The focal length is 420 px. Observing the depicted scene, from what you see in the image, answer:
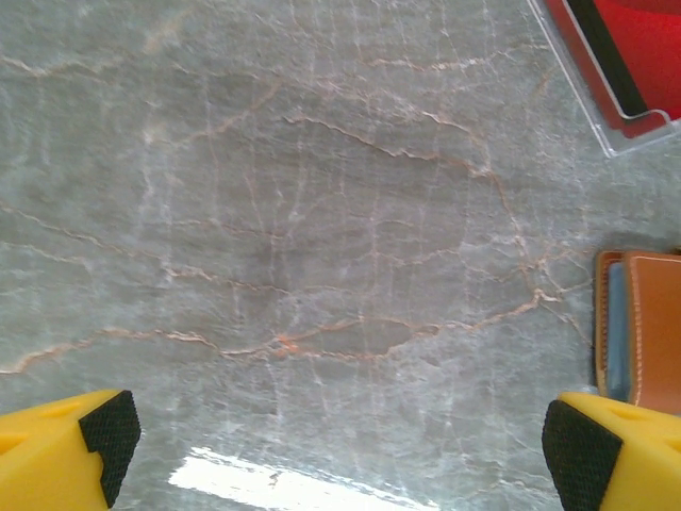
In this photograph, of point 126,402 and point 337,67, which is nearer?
point 126,402

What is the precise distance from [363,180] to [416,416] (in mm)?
111

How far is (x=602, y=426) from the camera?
75mm

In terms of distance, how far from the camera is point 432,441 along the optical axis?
192 millimetres

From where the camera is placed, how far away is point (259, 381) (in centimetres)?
18.1

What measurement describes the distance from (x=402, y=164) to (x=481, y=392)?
11.3cm

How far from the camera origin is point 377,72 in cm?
19.4

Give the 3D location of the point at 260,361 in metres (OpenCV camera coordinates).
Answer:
(-0.033, 0.045, 0.181)

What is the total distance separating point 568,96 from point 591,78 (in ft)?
0.04

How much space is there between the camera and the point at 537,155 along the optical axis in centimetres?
20.6

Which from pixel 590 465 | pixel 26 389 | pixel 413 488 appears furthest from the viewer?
pixel 413 488

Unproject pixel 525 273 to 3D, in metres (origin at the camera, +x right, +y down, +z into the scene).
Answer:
(0.092, 0.008, 0.203)

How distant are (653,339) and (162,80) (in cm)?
24.8

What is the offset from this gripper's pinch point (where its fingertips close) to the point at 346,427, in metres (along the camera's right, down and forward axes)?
(0.004, 0.041, 0.092)

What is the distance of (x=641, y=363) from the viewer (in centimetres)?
18.8

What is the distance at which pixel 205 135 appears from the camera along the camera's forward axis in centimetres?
18.1

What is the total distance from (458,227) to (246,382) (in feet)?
0.39

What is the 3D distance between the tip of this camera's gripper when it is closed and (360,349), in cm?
9.5

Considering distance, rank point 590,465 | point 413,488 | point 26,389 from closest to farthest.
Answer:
1. point 590,465
2. point 26,389
3. point 413,488

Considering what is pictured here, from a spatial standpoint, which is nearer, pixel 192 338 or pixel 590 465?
pixel 590 465

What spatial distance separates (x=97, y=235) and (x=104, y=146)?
0.123ft

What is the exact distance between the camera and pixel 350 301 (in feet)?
0.62

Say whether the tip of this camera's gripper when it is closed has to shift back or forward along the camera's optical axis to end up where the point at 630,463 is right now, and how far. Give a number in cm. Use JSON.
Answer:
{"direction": "back", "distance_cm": 2.6}

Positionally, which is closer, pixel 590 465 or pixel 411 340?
pixel 590 465

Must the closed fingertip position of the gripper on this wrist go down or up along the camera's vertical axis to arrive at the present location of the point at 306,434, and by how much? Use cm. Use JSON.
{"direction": "down", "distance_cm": 4.4}

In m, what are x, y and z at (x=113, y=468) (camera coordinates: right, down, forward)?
(-0.046, 0.044, 0.085)

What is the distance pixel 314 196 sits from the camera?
0.614 ft
